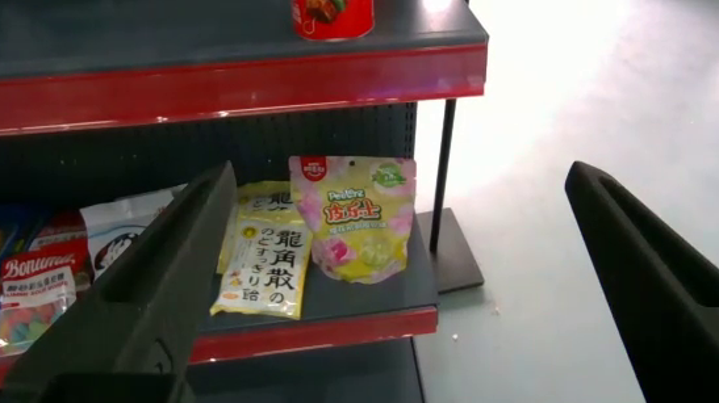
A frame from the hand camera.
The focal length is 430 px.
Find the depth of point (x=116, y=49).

approximately 329 millimetres

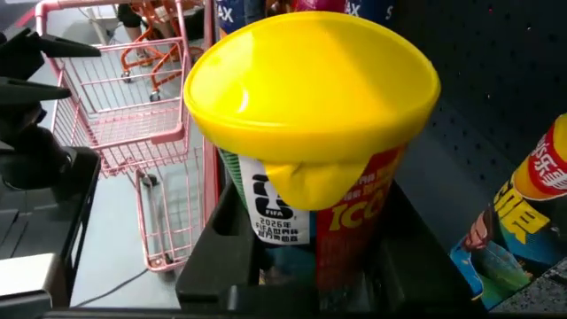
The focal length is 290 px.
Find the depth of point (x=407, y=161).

approximately 370 millimetres

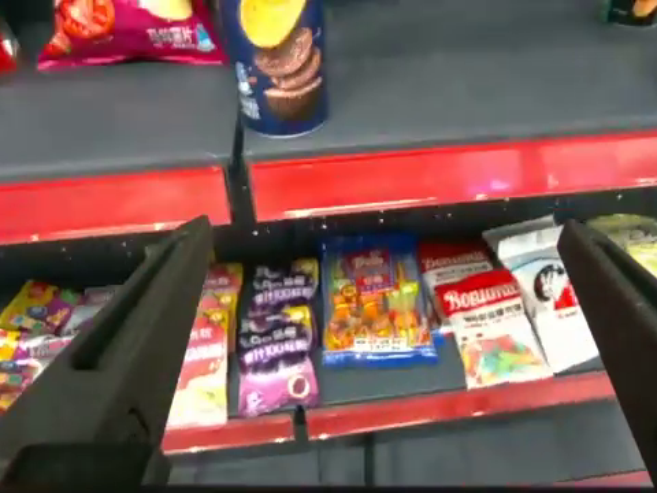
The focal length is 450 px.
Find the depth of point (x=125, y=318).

approximately 95 millimetres

